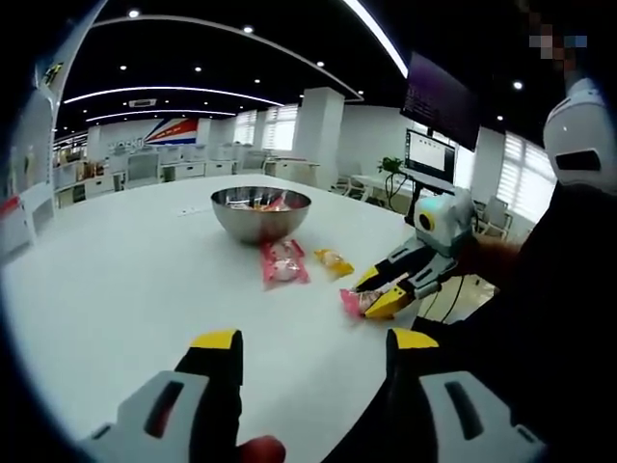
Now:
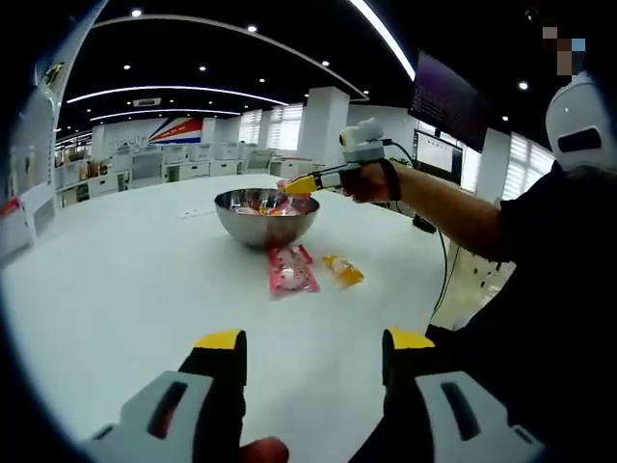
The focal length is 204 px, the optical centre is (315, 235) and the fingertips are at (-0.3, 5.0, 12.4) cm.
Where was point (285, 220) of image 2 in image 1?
[278, 215]
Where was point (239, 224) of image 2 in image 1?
[234, 219]
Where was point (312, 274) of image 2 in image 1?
[304, 266]
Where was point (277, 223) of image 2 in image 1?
[270, 218]
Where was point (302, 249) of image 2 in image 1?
[294, 243]
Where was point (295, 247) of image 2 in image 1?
[287, 241]
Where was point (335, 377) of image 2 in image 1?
[332, 376]
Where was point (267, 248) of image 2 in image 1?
[261, 243]
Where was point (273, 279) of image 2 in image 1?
[266, 271]
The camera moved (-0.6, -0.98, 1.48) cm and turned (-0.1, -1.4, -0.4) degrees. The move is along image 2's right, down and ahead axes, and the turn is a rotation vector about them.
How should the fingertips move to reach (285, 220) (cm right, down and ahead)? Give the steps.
Match in image 1: (278, 215)
Lens distortion: small
Without the rotation = (278, 215) rotated by (0.1, 1.4, 0.4) degrees = (283, 214)
Shift in y = 214 - 220 = -6 px, too small to triangulate
Estimated depth ~ 30.2 cm
Right of the camera = (x - centre x) * depth / focal length = (285 - 315) * 30.2 / 204 = -4.4 cm
Down from the camera = (y - centre y) * depth / focal length = (220 - 235) * 30.2 / 204 = -2.2 cm
From the fingertips = (right, down, depth) - fingertips = (-4.4, -2.2, 30.2) - (-0.3, 5.0, 12.4) = (-4.1, -7.2, 17.8) cm
Would the fingertips close on that exact spot? no
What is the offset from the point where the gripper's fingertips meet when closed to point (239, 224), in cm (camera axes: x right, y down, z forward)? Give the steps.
Match in image 1: (234, 219)
Lens distortion: small
Without the rotation = (234, 219) rotated by (0.1, 1.4, 0.4) degrees = (240, 218)
Shift in y = 218 - 224 = -6 px, too small to triangulate
Estimated depth ~ 29.6 cm
Right of the camera ~ -11.5 cm
Down from the camera ~ -1.7 cm
From the fingertips = (right, down, depth) - fingertips = (-11.5, -1.7, 29.6) - (-0.3, 5.0, 12.4) = (-11.2, -6.7, 17.2) cm
Would the fingertips close on that exact spot? no
